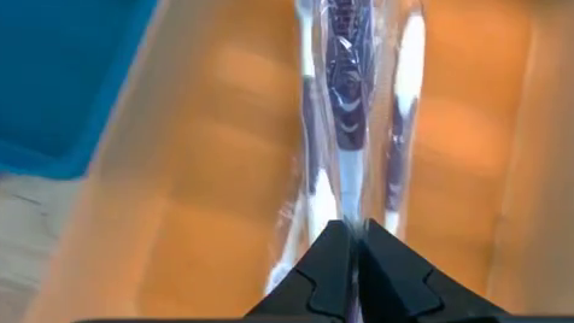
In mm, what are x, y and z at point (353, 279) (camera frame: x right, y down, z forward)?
(15, 27, 87)

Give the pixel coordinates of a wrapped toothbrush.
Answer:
[347,82]

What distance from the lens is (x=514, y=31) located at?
22.1 centimetres

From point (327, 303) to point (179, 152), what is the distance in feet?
0.509

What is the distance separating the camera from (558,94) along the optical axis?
0.629 ft

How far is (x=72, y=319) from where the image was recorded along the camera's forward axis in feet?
0.605

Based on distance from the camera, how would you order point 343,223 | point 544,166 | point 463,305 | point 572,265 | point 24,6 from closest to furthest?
point 463,305 < point 343,223 < point 572,265 < point 544,166 < point 24,6

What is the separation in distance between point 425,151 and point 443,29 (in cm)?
7.4

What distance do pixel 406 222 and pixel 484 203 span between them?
0.045 meters

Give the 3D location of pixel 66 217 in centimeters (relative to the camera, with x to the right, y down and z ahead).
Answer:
(-10.4, 2.7, 19.4)

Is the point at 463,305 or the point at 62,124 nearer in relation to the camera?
the point at 463,305

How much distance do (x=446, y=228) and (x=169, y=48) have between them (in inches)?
6.83

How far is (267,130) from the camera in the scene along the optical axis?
205mm

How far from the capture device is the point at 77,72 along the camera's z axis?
20.8 centimetres

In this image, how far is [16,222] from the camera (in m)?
0.193

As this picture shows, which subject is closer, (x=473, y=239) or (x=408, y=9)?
(x=473, y=239)

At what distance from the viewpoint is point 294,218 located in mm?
196

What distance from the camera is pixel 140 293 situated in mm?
187
